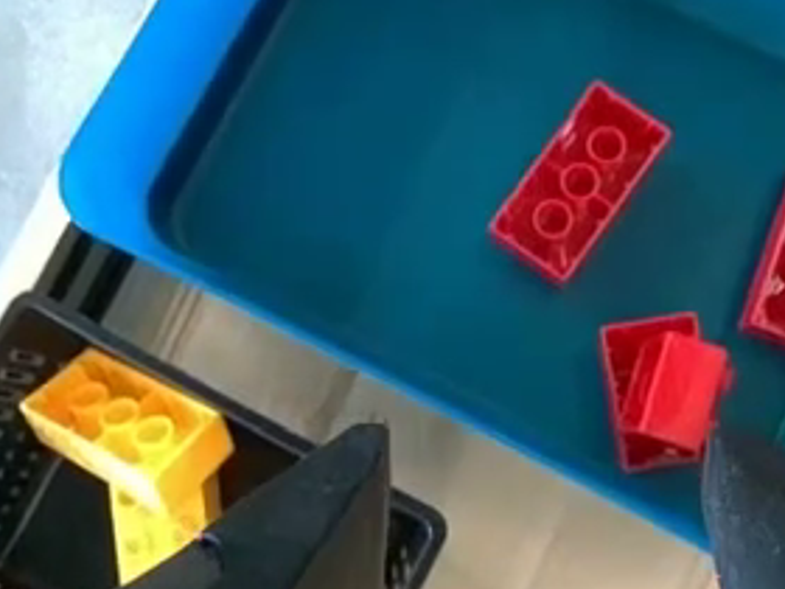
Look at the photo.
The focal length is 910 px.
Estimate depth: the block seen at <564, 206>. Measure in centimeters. I'd estimate 31.7 centimeters.
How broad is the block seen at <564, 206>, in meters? Approximately 0.035 meters.
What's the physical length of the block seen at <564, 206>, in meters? close to 0.066 meters
